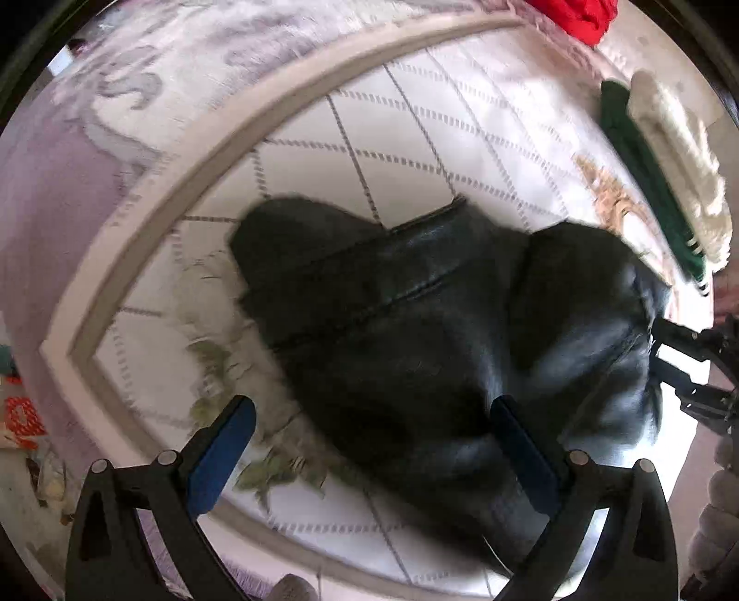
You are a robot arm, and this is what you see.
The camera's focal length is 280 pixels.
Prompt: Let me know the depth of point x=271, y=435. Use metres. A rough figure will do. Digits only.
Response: 0.11

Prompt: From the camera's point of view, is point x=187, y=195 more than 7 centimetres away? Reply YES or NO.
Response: YES

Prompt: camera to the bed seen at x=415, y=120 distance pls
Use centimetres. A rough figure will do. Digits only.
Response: 15

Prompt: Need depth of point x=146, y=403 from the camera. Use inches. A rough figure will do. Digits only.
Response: 4

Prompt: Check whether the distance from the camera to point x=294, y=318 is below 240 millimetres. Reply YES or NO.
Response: YES

